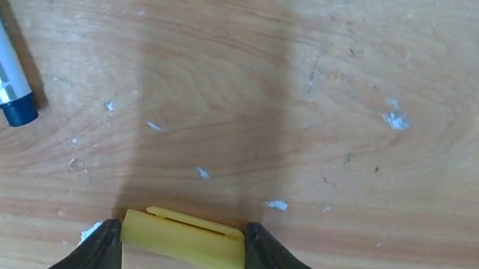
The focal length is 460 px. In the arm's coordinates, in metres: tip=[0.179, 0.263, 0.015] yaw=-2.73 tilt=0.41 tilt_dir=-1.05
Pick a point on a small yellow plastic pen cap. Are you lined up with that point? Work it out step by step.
Small yellow plastic pen cap: pixel (189, 240)
Where the gripper would land: (168, 232)
Gap right in the image ≈ 0.007 m
Gap up in the image ≈ -0.001 m
Image right, in the arm's axes = (cos(yaw), sin(yaw)) = (cos(-2.73), sin(-2.73)) = (-0.916, -0.400)
Image up, in the arm's axes = (-sin(yaw), cos(yaw)) = (0.400, -0.916)
Move = gap right * image right + gap up * image up = 0.007 * (-0.916, -0.400) + (-0.001) * (0.400, -0.916) = (-0.007, -0.002) m
Goal = tip + move = (0.179, 0.263) + (-0.007, -0.002) = (0.172, 0.261) m
Distance to move = sqrt((-0.007)^2 + (-0.002)^2) = 0.007 m
Lined up (within 0.02 m)? 0.007 < 0.02, so yes
